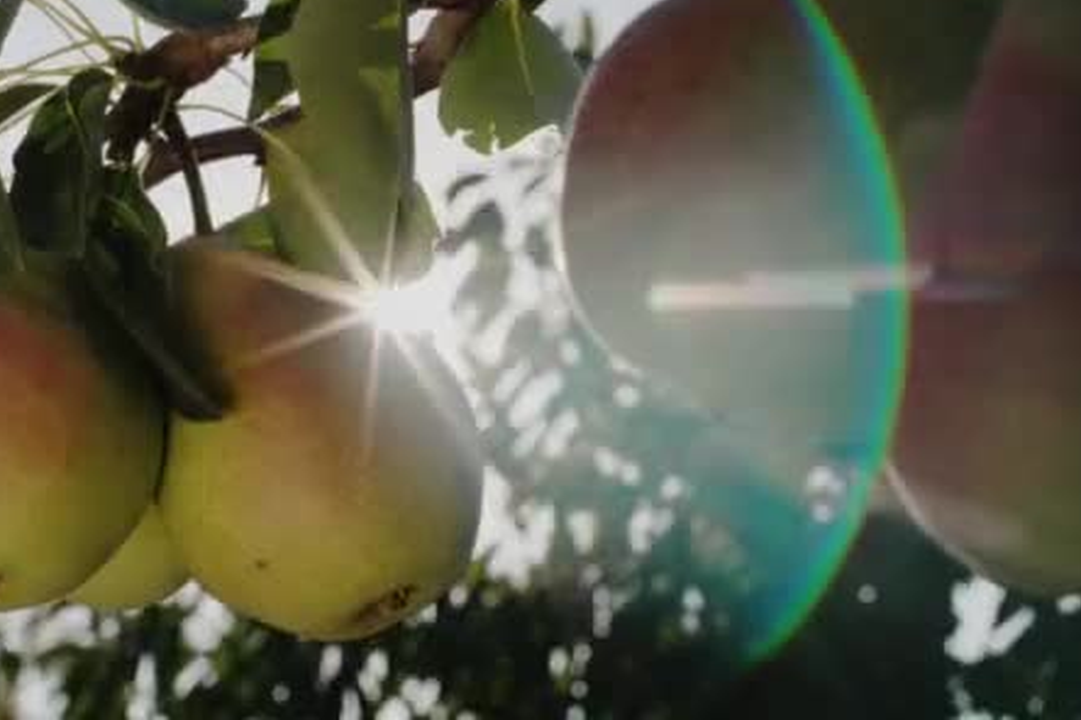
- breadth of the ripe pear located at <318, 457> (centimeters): 6.6
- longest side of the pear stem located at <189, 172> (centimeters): 2.9
